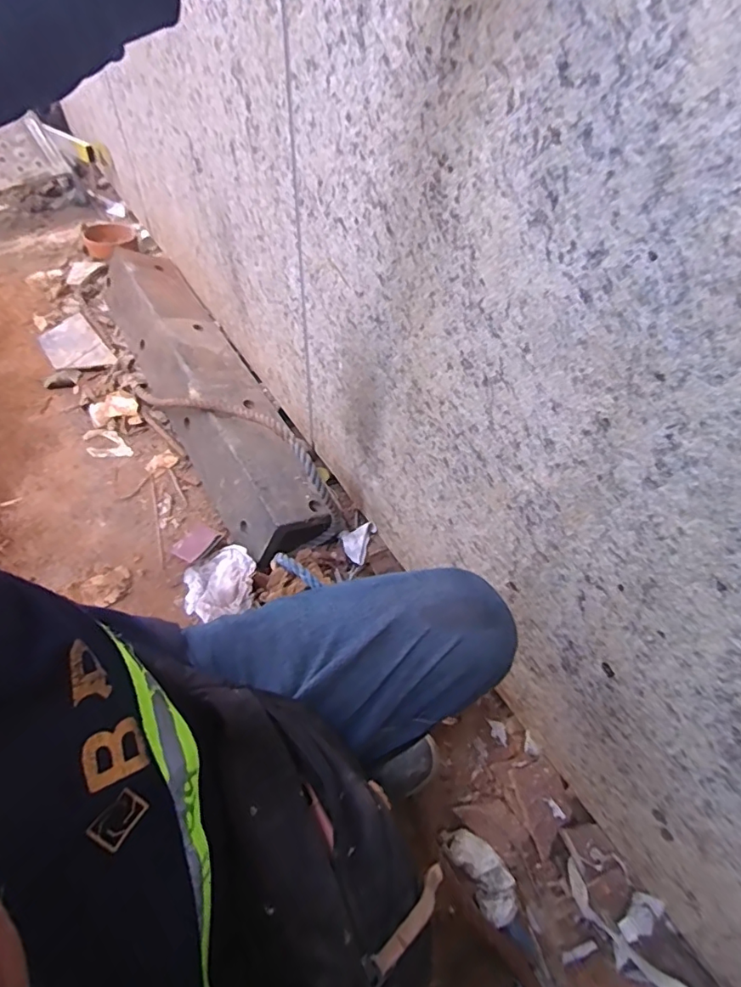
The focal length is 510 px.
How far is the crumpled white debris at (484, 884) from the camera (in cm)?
67.6
